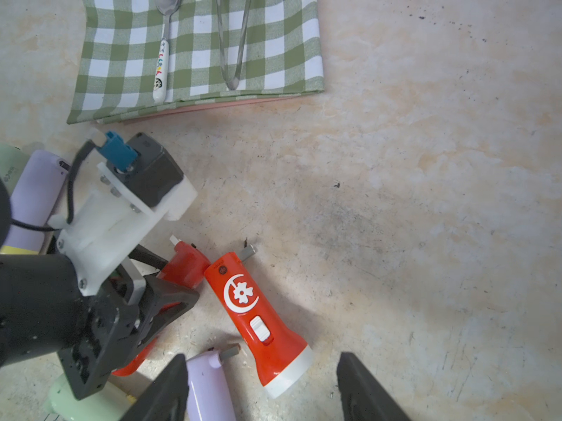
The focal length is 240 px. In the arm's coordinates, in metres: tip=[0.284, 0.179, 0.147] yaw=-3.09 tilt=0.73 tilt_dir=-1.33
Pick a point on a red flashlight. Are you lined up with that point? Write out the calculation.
Red flashlight: pixel (282, 353)
Where the gripper would land if it went straight down: (290, 319)
Error right in the picture ≈ -0.004 m
Error up in the picture ≈ -0.019 m
Picture right, in the arm's axes = (cos(yaw), sin(yaw)) = (cos(-3.09), sin(-3.09)) = (-0.999, -0.052)
Picture up, in the arm's axes = (-sin(yaw), cos(yaw)) = (0.052, -0.999)
Move = error right × picture right + error up × picture up = -0.004 × (-0.999, -0.052) + (-0.019) × (0.052, -0.999) = (0.003, 0.019) m
New position = tip + move = (0.284, 0.179) + (0.003, 0.019) = (0.287, 0.198) m
Distance to move = √(0.003² + 0.019²) = 0.019 m
Lined up (within 0.02 m)? 0.019 < 0.02, so yes
